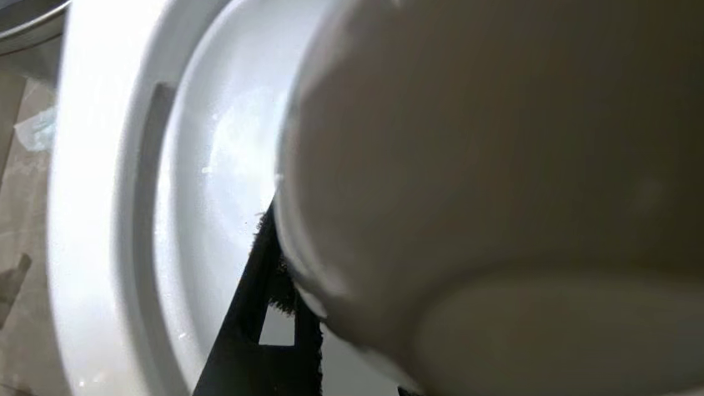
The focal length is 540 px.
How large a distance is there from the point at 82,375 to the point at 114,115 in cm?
15.6

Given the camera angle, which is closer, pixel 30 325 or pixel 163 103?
pixel 163 103

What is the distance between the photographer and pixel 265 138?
446mm

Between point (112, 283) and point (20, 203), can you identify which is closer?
point (112, 283)

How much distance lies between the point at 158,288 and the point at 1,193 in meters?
0.538

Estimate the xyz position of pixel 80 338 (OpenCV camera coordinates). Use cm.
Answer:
(-16.2, 8.4, 30.1)

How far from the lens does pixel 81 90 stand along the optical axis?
0.996 ft

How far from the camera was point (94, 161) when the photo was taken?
0.302 metres

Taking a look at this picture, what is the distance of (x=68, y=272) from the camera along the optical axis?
30.1cm

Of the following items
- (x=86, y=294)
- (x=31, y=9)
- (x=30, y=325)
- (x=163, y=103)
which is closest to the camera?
(x=86, y=294)

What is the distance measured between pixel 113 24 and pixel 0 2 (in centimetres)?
25.9

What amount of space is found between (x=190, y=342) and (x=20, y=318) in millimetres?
521

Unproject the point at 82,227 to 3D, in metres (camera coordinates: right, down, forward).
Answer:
(-0.159, 0.017, 0.301)

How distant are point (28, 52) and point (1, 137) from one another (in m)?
0.311

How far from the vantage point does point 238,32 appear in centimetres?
38.5

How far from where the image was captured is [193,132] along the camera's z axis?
0.393 meters

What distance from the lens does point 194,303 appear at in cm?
38.4

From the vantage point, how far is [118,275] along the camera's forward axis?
12.17 inches

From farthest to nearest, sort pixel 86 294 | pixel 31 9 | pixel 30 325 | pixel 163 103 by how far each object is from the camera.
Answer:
1. pixel 30 325
2. pixel 31 9
3. pixel 163 103
4. pixel 86 294

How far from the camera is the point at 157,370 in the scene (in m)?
0.331

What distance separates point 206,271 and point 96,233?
4.47 inches

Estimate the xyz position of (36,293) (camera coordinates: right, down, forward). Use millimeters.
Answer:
(-464, 140, 737)

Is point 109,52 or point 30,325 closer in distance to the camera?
point 109,52
